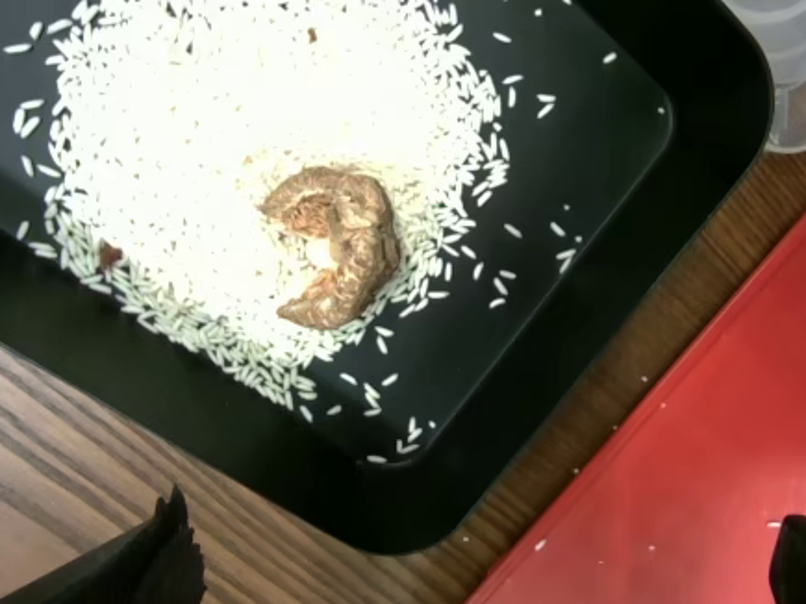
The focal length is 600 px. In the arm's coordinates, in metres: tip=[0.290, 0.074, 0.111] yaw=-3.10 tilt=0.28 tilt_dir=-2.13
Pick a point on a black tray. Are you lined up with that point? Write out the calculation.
Black tray: at (495, 362)
Spot straight below the gripper: (427, 355)
Offset right in the image ≈ 0.024 m
Offset up in the image ≈ -0.004 m
Image right, in the arm's axes = (cos(yaw), sin(yaw)) = (cos(-3.10), sin(-3.10)) = (-0.999, -0.042)
Image up, in the arm's axes = (-sin(yaw), cos(yaw)) = (0.042, -0.999)
Move = offset right × image right + offset up × image up = 0.024 × (-0.999, -0.042) + (-0.004) × (0.042, -0.999) = (-0.024, 0.003) m
New position = tip + move = (0.290, 0.074) + (-0.024, 0.003) = (0.266, 0.077) m
Distance to move = √((-0.024)² + 0.003²) = 0.024 m
Lined up (within 0.02 m)? 0.024 ≥ 0.02, so no
